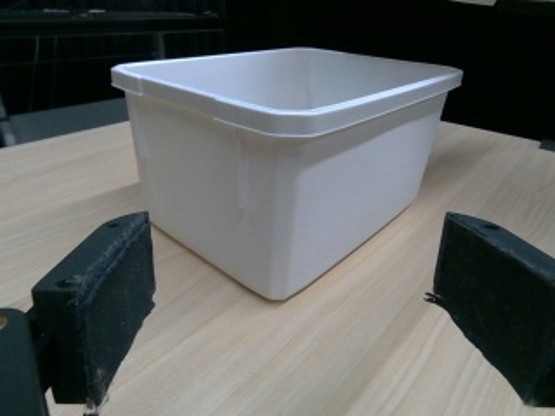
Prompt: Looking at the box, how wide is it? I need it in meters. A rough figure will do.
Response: Approx. 0.25 m.

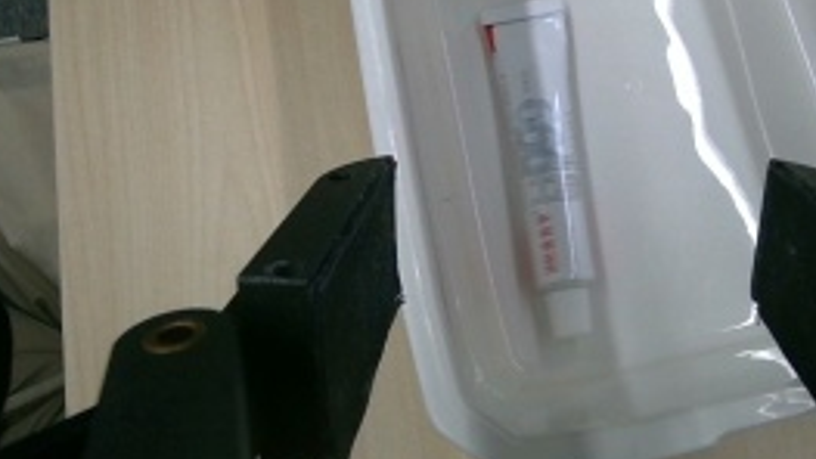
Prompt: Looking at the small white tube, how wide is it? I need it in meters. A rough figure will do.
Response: Approx. 0.03 m.

